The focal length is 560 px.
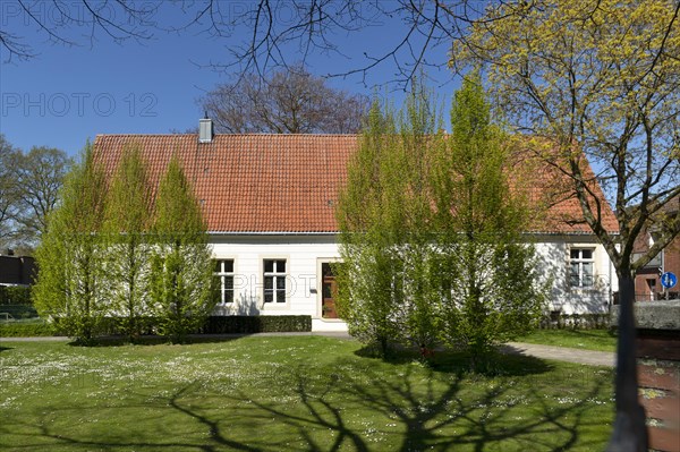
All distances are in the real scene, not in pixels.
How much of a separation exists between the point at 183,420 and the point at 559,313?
62.1 ft

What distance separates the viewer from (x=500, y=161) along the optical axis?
12.4 metres

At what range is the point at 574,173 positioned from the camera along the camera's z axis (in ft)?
56.6

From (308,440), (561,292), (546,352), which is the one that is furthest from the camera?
(561,292)

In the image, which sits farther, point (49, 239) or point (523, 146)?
point (49, 239)

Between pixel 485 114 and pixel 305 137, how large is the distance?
15.4m

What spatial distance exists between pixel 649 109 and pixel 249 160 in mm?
16805

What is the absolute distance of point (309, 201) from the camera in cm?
2498

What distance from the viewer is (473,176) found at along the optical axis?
12.5 meters

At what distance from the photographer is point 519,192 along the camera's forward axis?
1369cm

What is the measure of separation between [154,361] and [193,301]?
4532 millimetres

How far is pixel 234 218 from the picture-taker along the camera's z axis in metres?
24.2

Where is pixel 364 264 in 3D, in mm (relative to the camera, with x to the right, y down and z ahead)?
(639, 1010, 14750)

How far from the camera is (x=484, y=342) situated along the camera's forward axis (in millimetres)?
12383

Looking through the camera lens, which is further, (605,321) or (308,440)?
(605,321)

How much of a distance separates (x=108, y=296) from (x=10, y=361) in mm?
4587

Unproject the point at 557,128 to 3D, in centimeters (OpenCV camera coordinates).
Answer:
(633, -284, 1642)

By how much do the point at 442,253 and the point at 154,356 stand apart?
31.8 feet

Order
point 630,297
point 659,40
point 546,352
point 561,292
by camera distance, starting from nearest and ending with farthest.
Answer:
point 630,297
point 659,40
point 546,352
point 561,292

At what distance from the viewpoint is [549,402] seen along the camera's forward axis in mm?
9719

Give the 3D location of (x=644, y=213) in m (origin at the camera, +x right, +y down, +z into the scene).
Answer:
(8.68, -0.36, 16.05)

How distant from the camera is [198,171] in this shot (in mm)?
26078

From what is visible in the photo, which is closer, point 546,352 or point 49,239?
point 546,352
